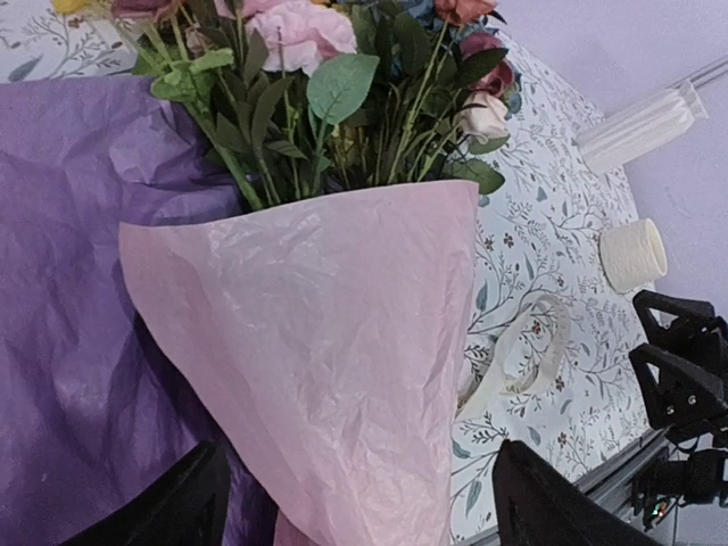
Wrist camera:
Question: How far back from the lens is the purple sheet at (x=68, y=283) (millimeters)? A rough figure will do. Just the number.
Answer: 159

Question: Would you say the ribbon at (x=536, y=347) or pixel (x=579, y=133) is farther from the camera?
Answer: pixel (x=579, y=133)

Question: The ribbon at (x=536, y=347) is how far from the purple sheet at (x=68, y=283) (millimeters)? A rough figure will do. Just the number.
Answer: 395

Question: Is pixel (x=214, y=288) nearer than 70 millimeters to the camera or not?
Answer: No.

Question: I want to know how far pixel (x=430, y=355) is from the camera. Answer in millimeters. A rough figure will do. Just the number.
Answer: 228

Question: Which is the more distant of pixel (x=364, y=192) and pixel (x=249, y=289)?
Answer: pixel (x=364, y=192)

